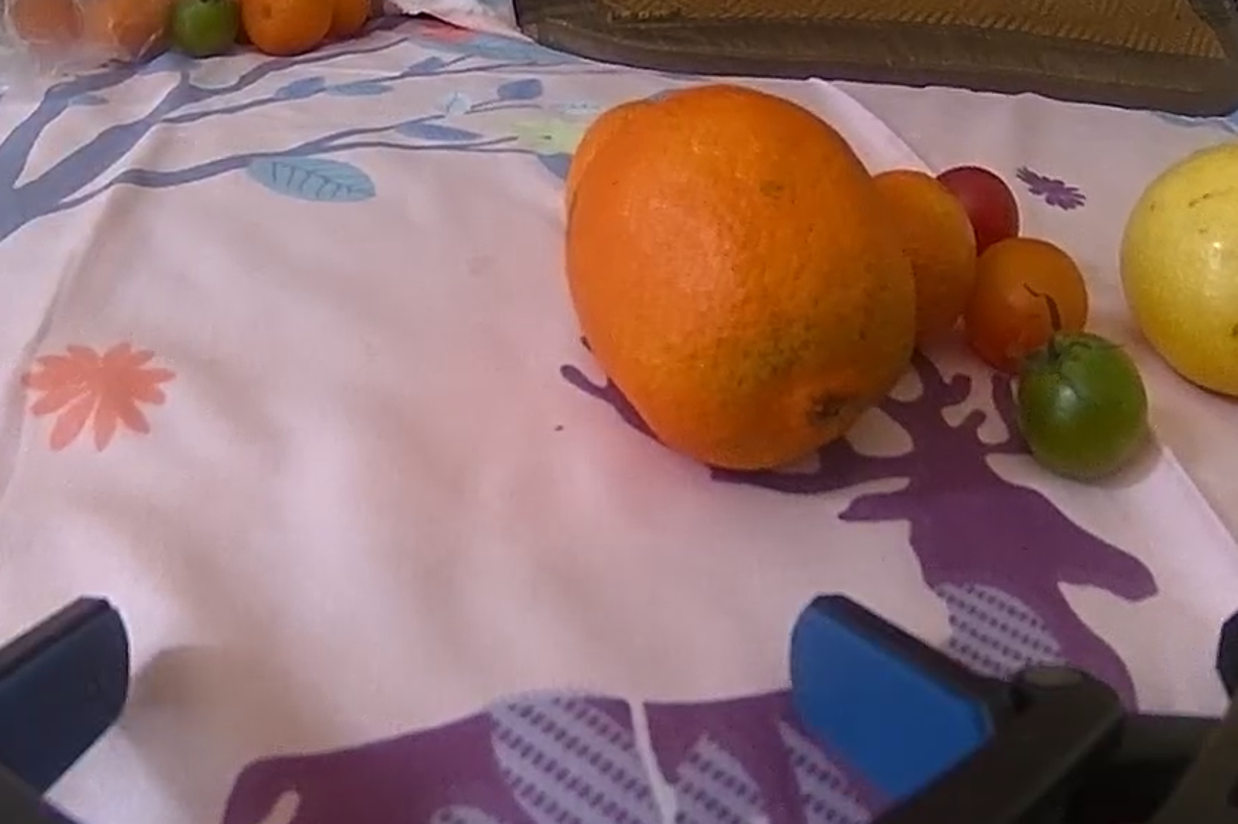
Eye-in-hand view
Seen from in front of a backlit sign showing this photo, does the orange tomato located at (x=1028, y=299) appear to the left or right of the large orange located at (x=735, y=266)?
right
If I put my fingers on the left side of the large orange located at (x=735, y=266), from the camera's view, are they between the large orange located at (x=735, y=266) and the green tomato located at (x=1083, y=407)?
no
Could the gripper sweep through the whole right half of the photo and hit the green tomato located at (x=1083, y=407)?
yes
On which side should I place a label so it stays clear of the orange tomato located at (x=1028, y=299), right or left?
left
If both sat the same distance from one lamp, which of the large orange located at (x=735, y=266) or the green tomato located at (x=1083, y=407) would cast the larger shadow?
the large orange
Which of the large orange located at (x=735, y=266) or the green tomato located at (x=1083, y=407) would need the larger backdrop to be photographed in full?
the large orange
